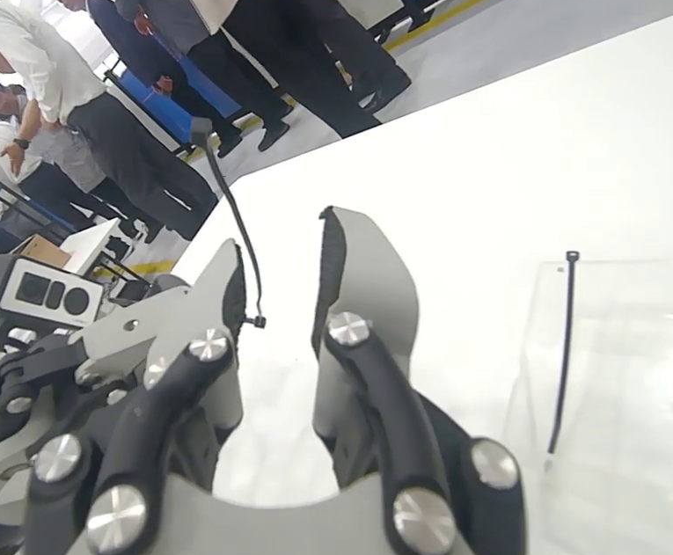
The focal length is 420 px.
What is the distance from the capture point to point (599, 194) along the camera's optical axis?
0.26m

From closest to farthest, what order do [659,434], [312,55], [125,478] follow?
[125,478]
[659,434]
[312,55]

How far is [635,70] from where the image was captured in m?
0.30

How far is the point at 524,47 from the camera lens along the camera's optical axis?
4.738 feet

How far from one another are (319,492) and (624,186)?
0.853ft

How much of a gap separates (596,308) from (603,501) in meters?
0.09

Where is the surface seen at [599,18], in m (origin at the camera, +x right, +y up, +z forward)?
(0.826, 0.827, 1.311)

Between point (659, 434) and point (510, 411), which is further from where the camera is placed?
point (510, 411)

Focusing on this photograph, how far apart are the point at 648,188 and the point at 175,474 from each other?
0.937 ft

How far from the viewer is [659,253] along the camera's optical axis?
0.23 m

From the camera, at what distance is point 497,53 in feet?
5.01

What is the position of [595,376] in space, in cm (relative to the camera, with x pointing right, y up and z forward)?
(12.3, -4.6, 21.2)

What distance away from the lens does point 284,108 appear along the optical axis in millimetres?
2358

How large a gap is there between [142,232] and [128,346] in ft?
9.57

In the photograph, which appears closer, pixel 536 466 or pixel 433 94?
pixel 536 466

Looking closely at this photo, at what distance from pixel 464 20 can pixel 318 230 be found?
6.173ft

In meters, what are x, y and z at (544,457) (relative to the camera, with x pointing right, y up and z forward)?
(0.096, -0.083, 0.205)

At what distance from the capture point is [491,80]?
1.45 meters

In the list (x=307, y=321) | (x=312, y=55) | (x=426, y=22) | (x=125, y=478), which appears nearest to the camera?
(x=125, y=478)

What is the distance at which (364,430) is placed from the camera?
7.6 cm

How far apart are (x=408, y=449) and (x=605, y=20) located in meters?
1.69

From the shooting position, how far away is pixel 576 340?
0.23m

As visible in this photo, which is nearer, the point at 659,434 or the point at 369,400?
the point at 369,400
